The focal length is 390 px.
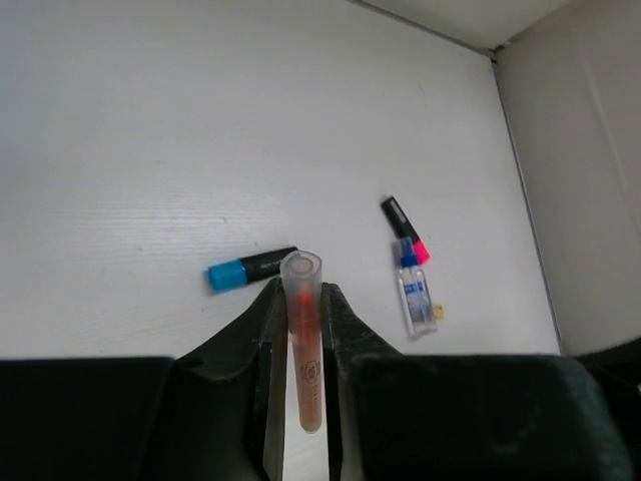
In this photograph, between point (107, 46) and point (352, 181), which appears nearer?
point (107, 46)

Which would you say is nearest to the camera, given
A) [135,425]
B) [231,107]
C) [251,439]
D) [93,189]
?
[135,425]

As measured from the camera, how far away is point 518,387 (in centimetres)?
3.3

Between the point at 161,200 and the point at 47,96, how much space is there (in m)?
0.12

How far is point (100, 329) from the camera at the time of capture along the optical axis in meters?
0.32

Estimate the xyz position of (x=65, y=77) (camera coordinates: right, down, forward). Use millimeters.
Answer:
(-227, -149, 342)

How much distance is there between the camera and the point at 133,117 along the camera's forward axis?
0.37 meters

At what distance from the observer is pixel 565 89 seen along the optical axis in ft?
2.61

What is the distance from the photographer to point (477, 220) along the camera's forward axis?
0.68 meters

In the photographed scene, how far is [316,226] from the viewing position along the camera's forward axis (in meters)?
0.47

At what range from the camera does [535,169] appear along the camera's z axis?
84.6 cm

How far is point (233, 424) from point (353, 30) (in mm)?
635

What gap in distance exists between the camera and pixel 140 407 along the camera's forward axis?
3.5 cm

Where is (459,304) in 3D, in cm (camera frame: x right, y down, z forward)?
(20.9, 8.9, 60.2)

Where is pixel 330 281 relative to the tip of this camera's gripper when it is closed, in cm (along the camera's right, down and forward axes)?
(1.4, 2.5, 31.7)

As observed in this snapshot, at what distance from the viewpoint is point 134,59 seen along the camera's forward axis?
14.99 inches

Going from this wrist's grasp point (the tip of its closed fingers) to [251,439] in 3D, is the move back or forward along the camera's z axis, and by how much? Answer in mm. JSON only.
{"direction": "back", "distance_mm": 82}

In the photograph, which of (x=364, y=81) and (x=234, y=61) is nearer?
(x=234, y=61)

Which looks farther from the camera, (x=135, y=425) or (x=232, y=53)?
(x=232, y=53)

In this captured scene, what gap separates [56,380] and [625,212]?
35.97 inches

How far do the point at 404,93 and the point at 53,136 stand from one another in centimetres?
49.0

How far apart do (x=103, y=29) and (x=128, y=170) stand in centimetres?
14.1

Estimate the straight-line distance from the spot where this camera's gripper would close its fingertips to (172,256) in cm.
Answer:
25.6

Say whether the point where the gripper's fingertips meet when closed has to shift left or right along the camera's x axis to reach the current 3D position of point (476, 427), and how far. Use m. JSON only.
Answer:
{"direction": "right", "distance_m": 0.018}

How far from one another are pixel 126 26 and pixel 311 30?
0.807 ft

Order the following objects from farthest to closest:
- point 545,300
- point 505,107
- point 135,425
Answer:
point 505,107 > point 545,300 > point 135,425

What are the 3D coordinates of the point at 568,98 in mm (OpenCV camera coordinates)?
(500, -301, 791)
